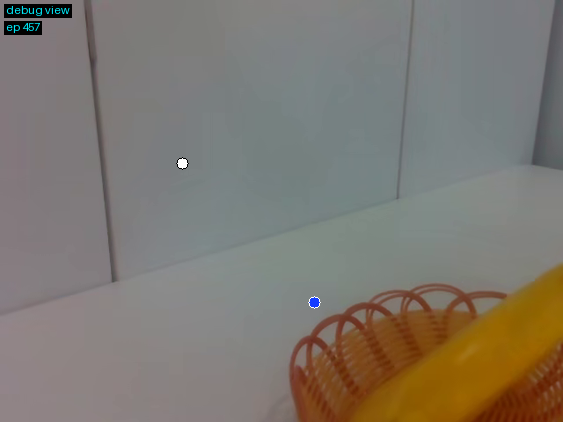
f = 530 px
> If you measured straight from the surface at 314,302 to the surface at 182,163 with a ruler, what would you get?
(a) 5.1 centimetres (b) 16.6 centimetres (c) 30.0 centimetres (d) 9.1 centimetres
(b) 16.6 centimetres
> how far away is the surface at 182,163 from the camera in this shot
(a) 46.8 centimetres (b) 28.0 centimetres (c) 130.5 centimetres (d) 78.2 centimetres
(a) 46.8 centimetres
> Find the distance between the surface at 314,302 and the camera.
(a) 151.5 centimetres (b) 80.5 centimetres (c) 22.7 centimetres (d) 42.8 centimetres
(d) 42.8 centimetres
